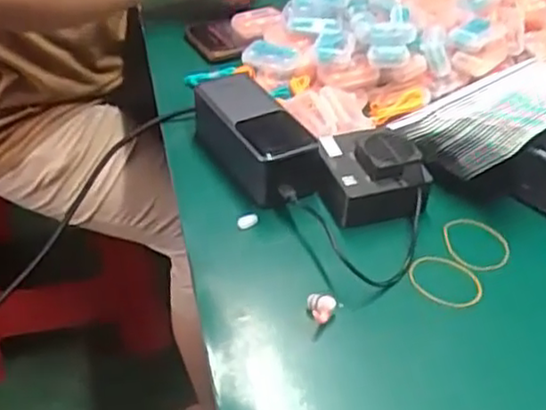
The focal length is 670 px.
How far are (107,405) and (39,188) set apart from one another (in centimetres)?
49.4

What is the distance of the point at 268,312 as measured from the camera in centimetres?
44.8

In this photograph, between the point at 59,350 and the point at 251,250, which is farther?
the point at 59,350

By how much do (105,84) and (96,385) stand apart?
1.868ft

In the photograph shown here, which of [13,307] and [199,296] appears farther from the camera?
[13,307]

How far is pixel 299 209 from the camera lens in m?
0.503

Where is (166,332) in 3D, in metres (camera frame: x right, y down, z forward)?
(-0.186, 0.221, 1.160)

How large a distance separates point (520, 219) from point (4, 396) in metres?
1.015

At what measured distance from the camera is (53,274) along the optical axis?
3.638ft

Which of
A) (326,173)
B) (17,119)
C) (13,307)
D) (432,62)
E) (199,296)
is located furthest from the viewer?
(13,307)

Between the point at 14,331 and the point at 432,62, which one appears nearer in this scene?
the point at 432,62

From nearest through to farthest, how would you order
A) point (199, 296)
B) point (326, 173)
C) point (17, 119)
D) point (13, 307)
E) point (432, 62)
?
point (199, 296), point (326, 173), point (432, 62), point (17, 119), point (13, 307)

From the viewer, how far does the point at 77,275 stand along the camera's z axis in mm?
1109

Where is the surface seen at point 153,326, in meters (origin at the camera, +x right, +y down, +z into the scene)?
(-0.207, 0.211, 1.155)

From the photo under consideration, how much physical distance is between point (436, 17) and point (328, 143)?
228mm

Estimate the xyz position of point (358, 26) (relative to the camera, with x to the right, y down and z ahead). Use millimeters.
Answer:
(80, -168, 636)

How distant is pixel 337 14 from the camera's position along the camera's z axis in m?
0.673

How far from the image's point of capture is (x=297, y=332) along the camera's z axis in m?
0.438

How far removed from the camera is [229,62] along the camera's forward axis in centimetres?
67.6

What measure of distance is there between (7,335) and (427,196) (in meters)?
0.921

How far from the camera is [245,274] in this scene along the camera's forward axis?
474 millimetres

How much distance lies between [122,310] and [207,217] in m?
0.682

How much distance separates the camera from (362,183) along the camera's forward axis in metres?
0.504
